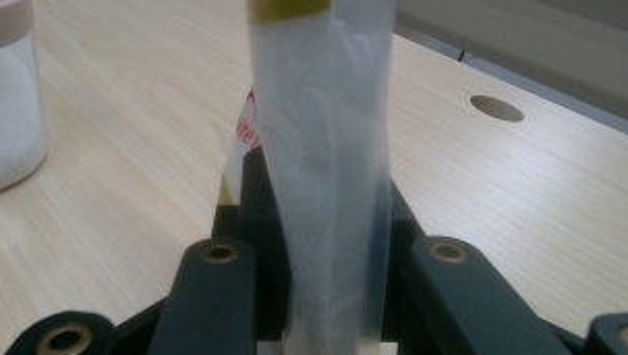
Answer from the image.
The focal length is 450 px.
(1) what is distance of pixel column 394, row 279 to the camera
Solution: About 80 mm
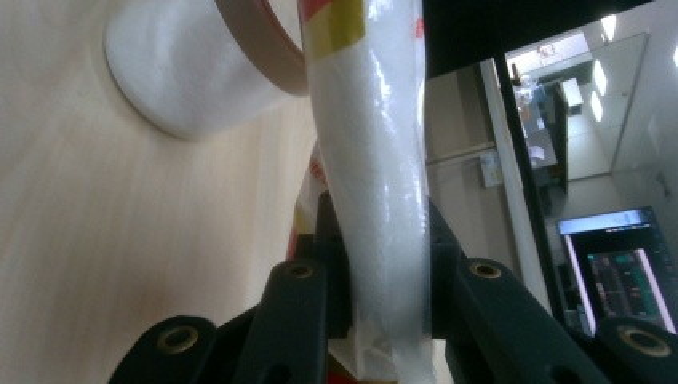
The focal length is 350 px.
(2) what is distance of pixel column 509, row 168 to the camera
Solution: About 1635 mm
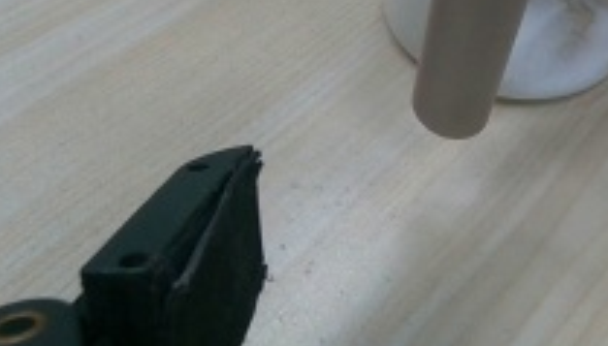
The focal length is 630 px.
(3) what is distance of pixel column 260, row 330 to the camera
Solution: About 138 mm
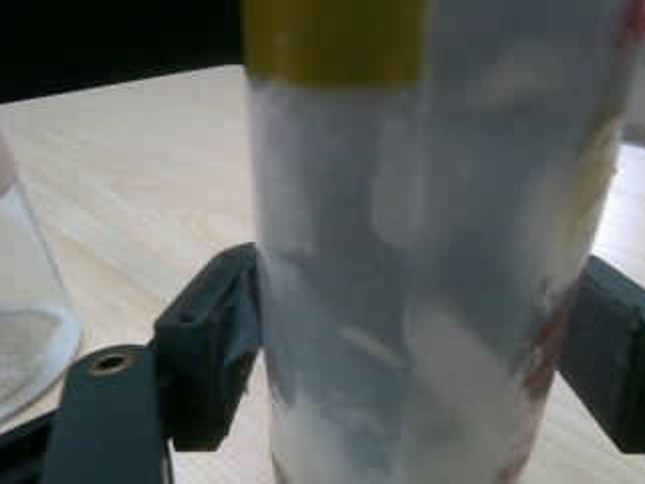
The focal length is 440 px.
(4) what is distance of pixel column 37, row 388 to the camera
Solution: About 169 mm
